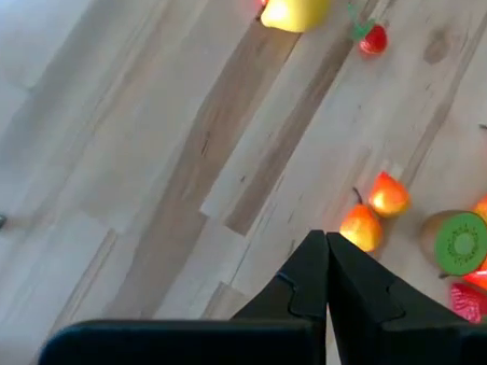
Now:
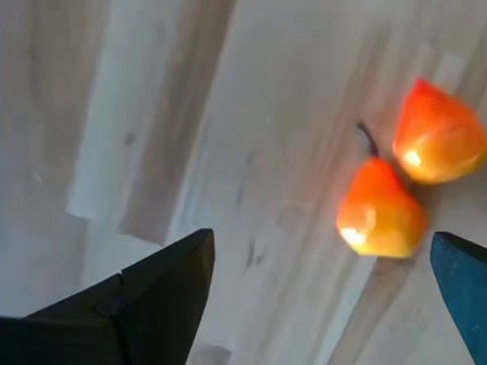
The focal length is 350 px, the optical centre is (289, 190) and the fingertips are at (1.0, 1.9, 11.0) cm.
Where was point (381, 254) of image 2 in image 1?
[361, 242]
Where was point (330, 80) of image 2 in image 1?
[343, 167]
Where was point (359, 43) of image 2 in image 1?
[357, 154]
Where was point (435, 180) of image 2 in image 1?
[388, 212]
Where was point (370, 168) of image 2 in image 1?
[358, 208]
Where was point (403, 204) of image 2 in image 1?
[373, 221]
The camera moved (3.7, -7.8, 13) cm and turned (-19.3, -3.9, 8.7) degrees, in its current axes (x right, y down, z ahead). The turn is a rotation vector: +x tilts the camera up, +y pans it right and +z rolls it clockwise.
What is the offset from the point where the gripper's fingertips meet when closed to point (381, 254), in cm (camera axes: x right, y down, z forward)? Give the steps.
Same point in image 1: (361, 242)
Lens distortion: small
With the camera's turn undone = (361, 242) rotated by (19.3, 3.9, -8.7) degrees = (386, 109)
Disparity in y = 109 − 254 = -145 px
Pixels from centre = 109 − 190 = -81 px
Depth = (focal length × move down − pixels from centre × move ahead) ÷ disparity = (350 × (-7.8) − (-81) × 13) ÷ (-145) = (-2730 − (-1053)) ÷ (-145) = -1677 ÷ (-145) = 11.6 cm
Right of the camera = (x − centre x) × depth ÷ focal length = (381 − 289) × 11.6 ÷ 350 = 3.0 cm
Down from the camera = (y − centre y) × depth ÷ focal length = (254 − 190) × 11.6 ÷ 350 = 2.1 cm
Offset = (right, down, depth) − fingertips = (3.0, 2.1, 11.6) − (1.0, 1.9, 11.0) = (2.0, 0.2, 0.6) cm
Between the fingers? maybe
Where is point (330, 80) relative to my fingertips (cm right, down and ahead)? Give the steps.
Same point in image 1: (343, 167)
Lens distortion: small
With the camera's turn undone = (343, 167) rotated by (19.3, 3.9, -8.7) degrees = (360, 29)
Disparity in y = 29 − 80 = -51 px
Pixels from centre = 29 − 190 = -161 px
Depth = (focal length × move down − pixels from centre × move ahead) ÷ disparity = (350 × (-7.8) − (-161) × 13) ÷ (-51) = (-2730 − (-2093)) ÷ (-51) = -637 ÷ (-51) = 12.5 cm
Right of the camera = (x − centre x) × depth ÷ focal length = (330 − 289) × 12.5 ÷ 350 = 1.5 cm
Down from the camera = (y − centre y) × depth ÷ focal length = (80 − 190) × 12.5 ÷ 350 = -3.9 cm
Offset = (right, down, depth) − fingertips = (1.5, -3.9, 12.5) − (1.0, 1.9, 11.0) = (0.5, -5.8, 1.5) cm
Between the fingers? no
